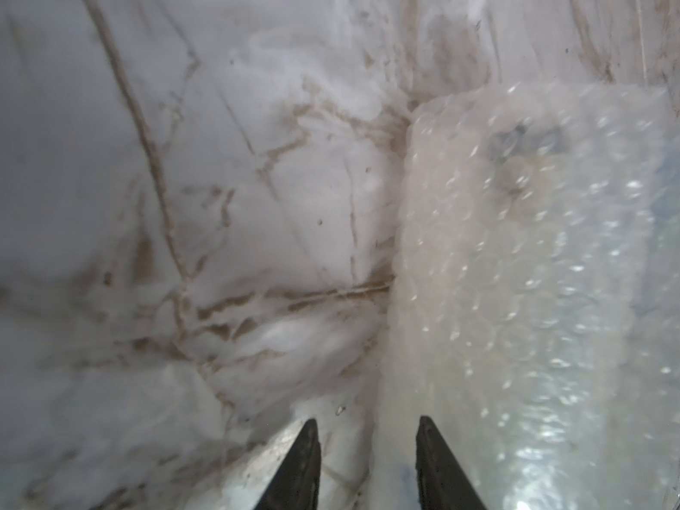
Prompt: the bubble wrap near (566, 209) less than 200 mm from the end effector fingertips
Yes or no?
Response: Yes

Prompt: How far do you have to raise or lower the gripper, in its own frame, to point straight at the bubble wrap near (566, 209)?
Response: Up by 63 mm

